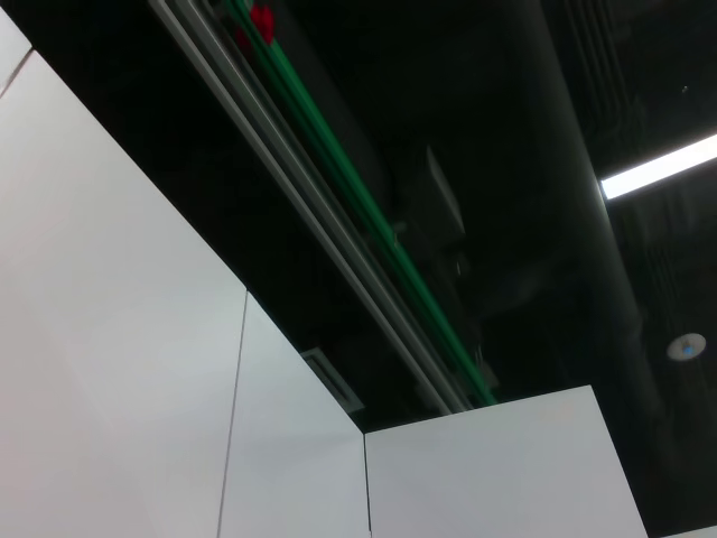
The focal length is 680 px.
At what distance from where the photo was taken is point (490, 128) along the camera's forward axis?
2459 mm

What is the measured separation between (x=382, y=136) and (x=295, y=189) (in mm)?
537

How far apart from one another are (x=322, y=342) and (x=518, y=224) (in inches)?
35.90

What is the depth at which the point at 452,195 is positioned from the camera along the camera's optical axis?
8.628ft

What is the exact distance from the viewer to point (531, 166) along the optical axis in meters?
2.56

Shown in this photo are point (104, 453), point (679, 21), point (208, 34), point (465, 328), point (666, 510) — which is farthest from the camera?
point (666, 510)

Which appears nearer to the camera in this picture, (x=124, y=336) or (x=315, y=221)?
(x=124, y=336)

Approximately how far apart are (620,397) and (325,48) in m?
2.18

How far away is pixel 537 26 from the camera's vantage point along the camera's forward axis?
2.22m

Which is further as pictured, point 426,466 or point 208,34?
point 208,34

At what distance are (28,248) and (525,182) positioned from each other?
90.18 inches

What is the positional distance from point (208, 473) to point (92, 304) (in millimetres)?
189

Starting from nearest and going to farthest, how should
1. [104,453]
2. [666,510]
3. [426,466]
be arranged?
[104,453]
[426,466]
[666,510]

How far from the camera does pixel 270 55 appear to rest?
2022 millimetres

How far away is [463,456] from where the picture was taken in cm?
97.8

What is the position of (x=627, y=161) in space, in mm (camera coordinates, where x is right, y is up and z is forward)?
(1035, 412, 2575)

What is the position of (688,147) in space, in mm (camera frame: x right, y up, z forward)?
(1231, 455, 2516)

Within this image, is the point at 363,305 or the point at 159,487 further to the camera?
the point at 363,305

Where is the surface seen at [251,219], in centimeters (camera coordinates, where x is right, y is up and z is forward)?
(-31.5, 16.8, 216.2)

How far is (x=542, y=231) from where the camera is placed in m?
2.73

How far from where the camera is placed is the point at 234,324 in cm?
76.5

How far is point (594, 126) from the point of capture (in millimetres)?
2482

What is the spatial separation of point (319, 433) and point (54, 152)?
46.8 centimetres
